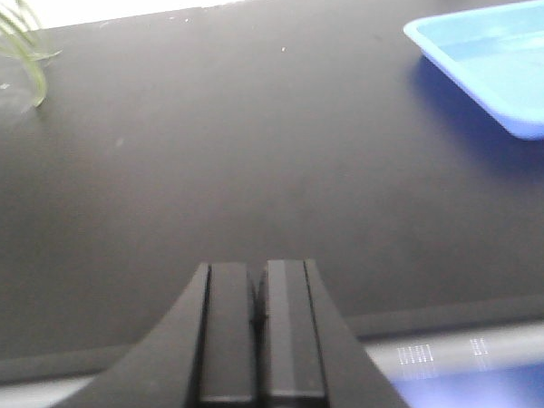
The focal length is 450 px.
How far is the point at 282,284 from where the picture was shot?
0.103 m

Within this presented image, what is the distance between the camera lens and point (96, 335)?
0.873ft

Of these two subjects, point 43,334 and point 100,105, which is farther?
point 100,105

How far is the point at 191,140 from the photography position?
0.432 m

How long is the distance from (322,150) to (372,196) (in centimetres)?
7.4

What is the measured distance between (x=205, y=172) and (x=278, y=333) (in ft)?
1.006

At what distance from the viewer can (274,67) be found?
54.7 centimetres

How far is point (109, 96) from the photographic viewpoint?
54.0cm

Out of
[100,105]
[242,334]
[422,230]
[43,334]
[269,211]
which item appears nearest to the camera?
[242,334]

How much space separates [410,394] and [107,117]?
0.415 meters

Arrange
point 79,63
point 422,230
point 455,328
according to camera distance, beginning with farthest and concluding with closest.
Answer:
point 79,63
point 422,230
point 455,328

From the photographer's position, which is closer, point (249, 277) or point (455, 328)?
point (249, 277)

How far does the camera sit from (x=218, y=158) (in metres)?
0.400

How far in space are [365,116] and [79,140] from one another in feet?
0.963

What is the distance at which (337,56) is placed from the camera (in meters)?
0.549

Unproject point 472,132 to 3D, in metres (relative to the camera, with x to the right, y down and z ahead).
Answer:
(0.169, -0.060, 0.380)

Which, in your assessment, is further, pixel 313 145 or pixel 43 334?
pixel 313 145

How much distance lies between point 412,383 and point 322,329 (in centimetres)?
16.3

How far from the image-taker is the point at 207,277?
108mm

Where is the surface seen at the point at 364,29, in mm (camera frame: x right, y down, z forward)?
(129, -243, 613)

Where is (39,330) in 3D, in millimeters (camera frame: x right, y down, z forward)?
(-142, 77, 273)

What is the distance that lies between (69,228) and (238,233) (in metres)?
0.138

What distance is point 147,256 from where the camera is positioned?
1.025 ft
